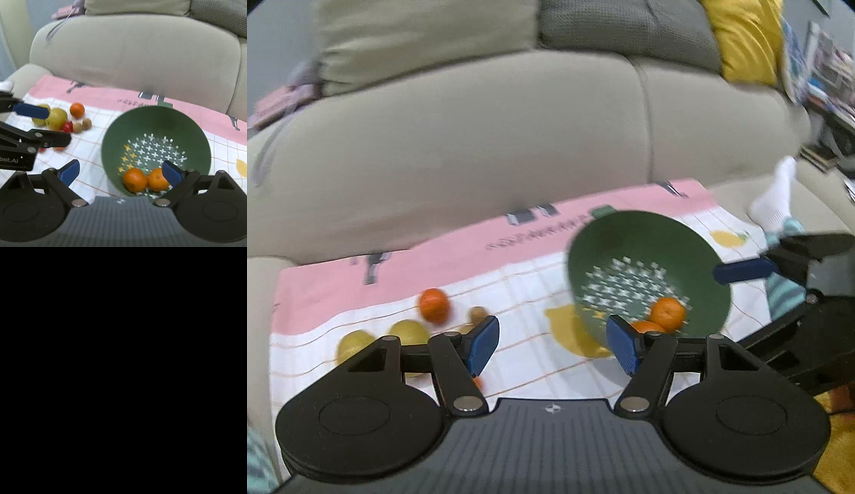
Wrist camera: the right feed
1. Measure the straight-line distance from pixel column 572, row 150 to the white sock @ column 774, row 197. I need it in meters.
0.454 meters
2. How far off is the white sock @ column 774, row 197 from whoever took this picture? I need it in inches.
18.4 inches
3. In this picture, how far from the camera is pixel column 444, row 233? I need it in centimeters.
46.3 centimeters
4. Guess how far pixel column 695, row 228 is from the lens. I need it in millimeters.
472 millimeters
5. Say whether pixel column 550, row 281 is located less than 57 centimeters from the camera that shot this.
Yep
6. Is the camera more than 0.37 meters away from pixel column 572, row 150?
Yep
